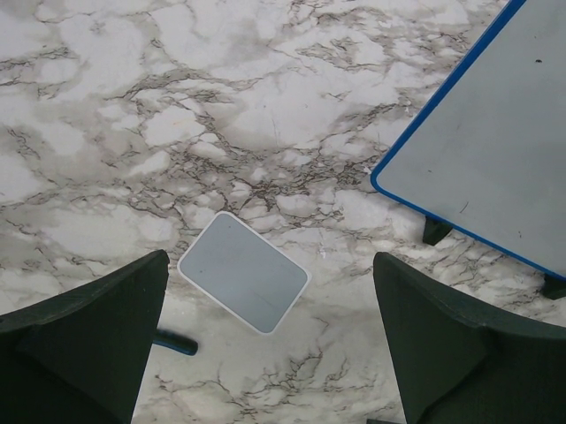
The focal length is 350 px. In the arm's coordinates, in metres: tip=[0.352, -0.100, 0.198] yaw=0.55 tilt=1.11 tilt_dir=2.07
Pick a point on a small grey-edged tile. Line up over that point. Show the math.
Small grey-edged tile: at (243, 272)
Where the gripper would land: (257, 280)
Error right in the image: about -0.012 m
Error up in the image: about 0.006 m
Image right, in the arm's axes = (cos(yaw), sin(yaw)) = (cos(0.55), sin(0.55)) = (0.853, 0.523)
Image up, in the arm's axes = (-sin(yaw), cos(yaw)) = (-0.523, 0.853)
Move = error right * image right + error up * image up = -0.012 * (0.853, 0.523) + 0.006 * (-0.523, 0.853) = (-0.013, -0.001) m
New position = tip + move = (0.352, -0.100) + (-0.013, -0.001) = (0.339, -0.101) m
Distance to move = sqrt((-0.013)^2 + (-0.001)^2) = 0.013 m
Lined up before moving (within 0.02 m)? 0.013 < 0.02, so yes
